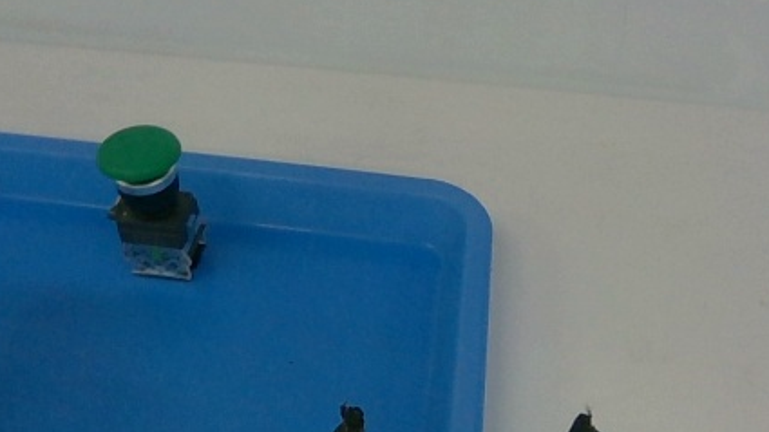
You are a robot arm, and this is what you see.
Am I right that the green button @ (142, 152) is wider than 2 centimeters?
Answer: yep
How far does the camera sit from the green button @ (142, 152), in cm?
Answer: 33.5
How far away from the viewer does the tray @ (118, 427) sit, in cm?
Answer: 32.5
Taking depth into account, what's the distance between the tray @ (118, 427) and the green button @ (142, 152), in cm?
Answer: 12.6
